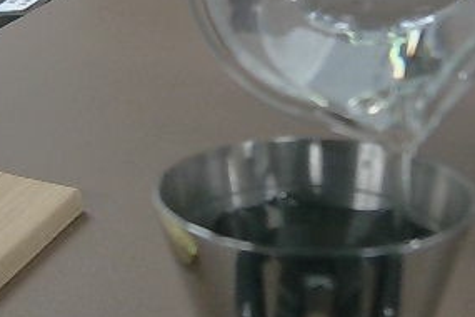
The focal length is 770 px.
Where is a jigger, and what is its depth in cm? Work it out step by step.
Location: (329, 269)
Edges: (189, 291), (442, 291)
Size in pixels = 442 - 189 = 253 px
True size ≈ 3.4 cm
Distance from the camera = focal length · true size / size in pixels = 770 · 3.4 / 253 = 10.3 cm
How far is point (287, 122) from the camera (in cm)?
55.9
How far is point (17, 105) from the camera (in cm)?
64.3
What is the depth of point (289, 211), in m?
0.132
